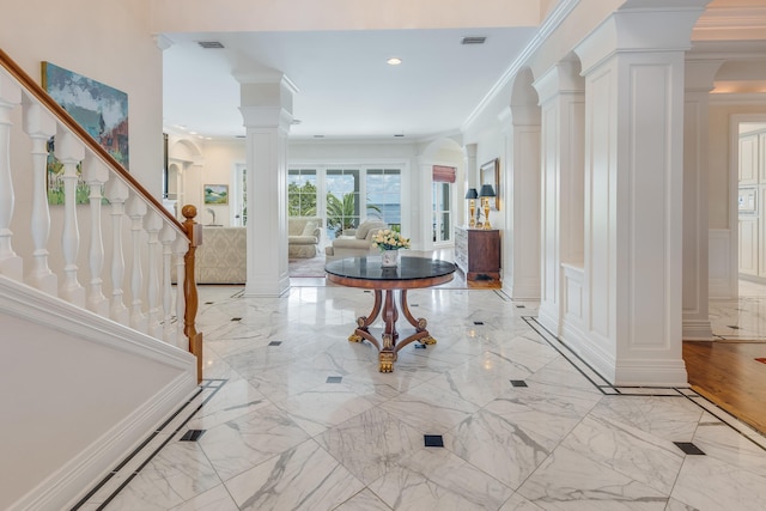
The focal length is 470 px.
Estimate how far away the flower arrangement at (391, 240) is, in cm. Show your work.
Edges: (372, 240), (409, 239)
Physical span ~ 29.7 cm
Span in pixels = sqrt((409 - 372)**2 + (240 - 239)**2) = 37 px
Depth = focal length * physical span / span in pixels = 470 * 29.7 / 37 = 377.3 cm
